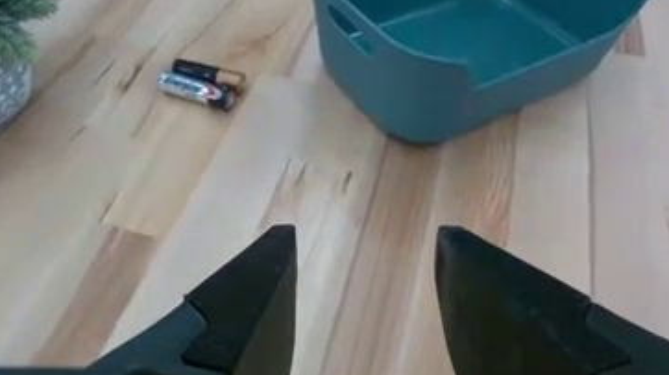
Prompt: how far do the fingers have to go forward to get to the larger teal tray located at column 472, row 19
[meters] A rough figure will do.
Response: roughly 0.37 m

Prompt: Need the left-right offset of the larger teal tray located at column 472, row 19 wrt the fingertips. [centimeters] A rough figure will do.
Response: right 11 cm

